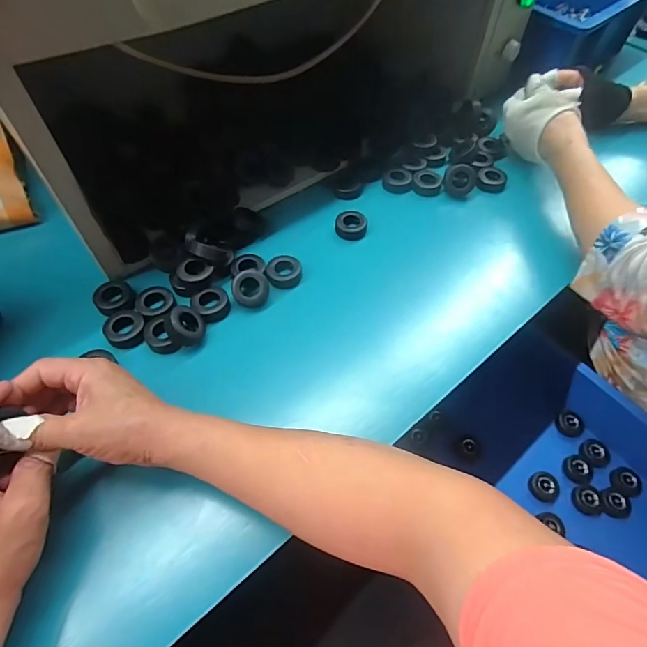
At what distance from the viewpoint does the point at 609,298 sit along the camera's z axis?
0.41m

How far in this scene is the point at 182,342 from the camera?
40.1cm

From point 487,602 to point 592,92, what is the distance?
2.315 feet

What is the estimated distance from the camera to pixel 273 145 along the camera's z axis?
555mm

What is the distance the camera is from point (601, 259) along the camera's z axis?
41.2 cm

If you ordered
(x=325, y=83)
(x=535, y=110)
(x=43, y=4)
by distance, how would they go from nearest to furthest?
(x=43, y=4)
(x=535, y=110)
(x=325, y=83)

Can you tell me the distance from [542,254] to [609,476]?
1.115 feet

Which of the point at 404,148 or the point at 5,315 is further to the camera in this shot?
the point at 404,148

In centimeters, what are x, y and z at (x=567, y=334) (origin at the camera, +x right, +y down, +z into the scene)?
(35.3, 1.6, 61.0)

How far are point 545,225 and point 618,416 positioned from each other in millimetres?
299

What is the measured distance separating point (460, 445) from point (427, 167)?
0.39m

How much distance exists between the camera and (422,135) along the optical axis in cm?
58.6

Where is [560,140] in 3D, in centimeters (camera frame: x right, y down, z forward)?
(27.3, -21.1, 48.8)

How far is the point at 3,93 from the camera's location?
0.30 metres

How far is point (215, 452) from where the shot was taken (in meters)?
0.30

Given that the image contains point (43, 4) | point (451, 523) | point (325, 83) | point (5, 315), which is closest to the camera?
point (451, 523)

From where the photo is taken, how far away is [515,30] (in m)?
0.64

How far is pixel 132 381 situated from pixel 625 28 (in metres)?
1.00

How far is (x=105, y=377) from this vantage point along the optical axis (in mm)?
302

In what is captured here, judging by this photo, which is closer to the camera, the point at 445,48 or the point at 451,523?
the point at 451,523

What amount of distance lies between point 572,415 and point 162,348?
0.60 meters

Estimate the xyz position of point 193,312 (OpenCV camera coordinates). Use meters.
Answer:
(-0.127, -0.011, 0.412)
